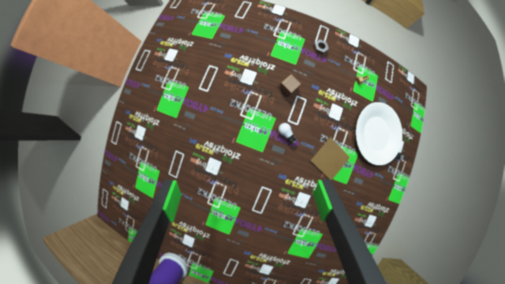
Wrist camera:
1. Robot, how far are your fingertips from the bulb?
About 0.284 m.
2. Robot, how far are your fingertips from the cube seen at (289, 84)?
About 0.314 m.
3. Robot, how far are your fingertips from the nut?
About 0.433 m.
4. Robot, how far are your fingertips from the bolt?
About 0.422 m.
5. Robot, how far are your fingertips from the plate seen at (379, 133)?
About 0.434 m.
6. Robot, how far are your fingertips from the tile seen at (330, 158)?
About 0.338 m.
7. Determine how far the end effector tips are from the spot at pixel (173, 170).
About 0.364 m.
